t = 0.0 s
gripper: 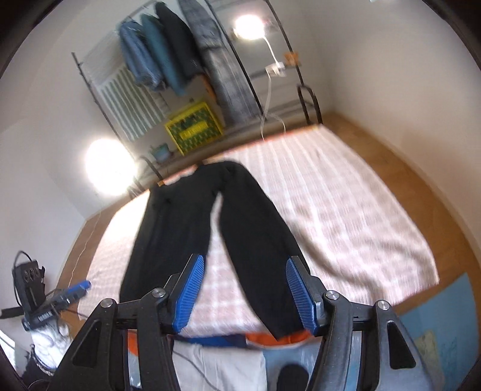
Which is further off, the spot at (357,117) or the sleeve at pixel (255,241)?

spot at (357,117)

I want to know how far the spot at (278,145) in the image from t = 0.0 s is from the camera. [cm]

64.0

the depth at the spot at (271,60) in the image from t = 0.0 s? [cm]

100.8

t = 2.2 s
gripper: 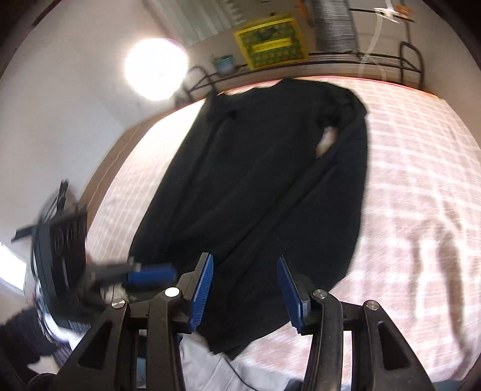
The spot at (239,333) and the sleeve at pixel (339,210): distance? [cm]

18.2

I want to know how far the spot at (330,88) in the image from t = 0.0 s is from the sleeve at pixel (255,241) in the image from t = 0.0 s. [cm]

169.5

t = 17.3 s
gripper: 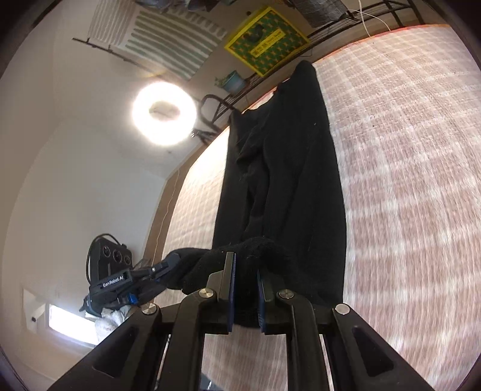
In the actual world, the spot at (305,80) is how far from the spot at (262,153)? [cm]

17.8

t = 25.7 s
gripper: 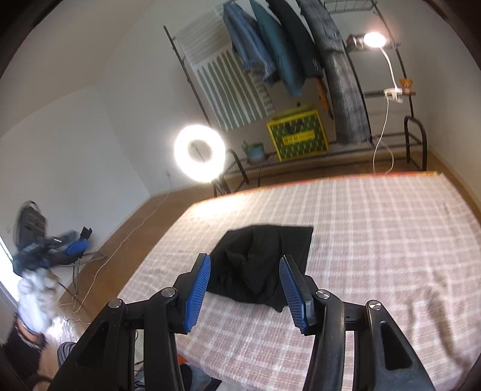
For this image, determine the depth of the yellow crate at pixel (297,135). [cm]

105.6

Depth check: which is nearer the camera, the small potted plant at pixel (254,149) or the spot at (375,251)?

spot at (375,251)

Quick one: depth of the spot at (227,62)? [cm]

95.4

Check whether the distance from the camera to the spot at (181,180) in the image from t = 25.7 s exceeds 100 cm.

Yes

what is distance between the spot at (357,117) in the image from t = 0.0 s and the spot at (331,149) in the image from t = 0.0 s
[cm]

105.7

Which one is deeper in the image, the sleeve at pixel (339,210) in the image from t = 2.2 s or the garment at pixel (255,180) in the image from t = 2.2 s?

garment

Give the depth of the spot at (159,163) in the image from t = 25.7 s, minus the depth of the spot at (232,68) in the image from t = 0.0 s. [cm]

141.1

